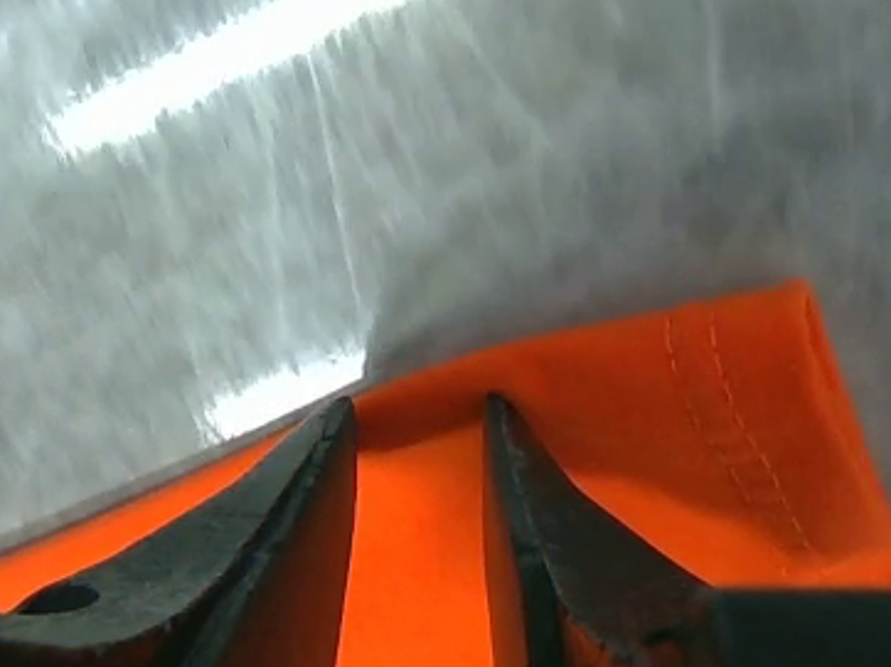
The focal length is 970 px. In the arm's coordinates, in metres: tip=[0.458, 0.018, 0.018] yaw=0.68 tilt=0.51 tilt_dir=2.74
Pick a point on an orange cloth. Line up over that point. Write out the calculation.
Orange cloth: at (702, 419)
Where the gripper would land: (422, 413)
Gap right in the image ~ 0.043 m
Gap up in the image ~ 0.005 m
Image right, in the arm's axes = (cos(yaw), sin(yaw)) = (cos(0.68), sin(0.68)) = (0.778, 0.629)
Image up, in the arm's axes = (-sin(yaw), cos(yaw)) = (-0.629, 0.778)
Move = gap right * image right + gap up * image up = 0.043 * (0.778, 0.629) + 0.005 * (-0.629, 0.778) = (0.030, 0.031) m
Goal = tip + move = (0.458, 0.018) + (0.030, 0.031) = (0.488, 0.049) m
Distance to move = sqrt(0.030**2 + 0.031**2) = 0.043 m
Lined up to begin with (within 0.02 m)? 0.043 >= 0.02, so no
